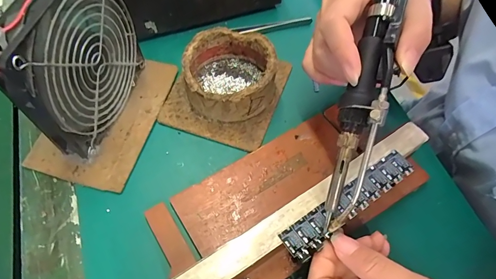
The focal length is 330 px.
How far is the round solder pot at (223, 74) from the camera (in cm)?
30.7
